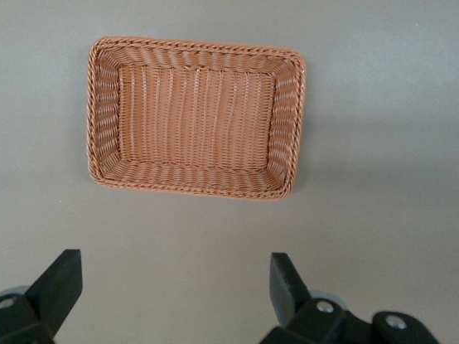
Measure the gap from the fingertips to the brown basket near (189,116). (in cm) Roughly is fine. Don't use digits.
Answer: forty-three centimetres
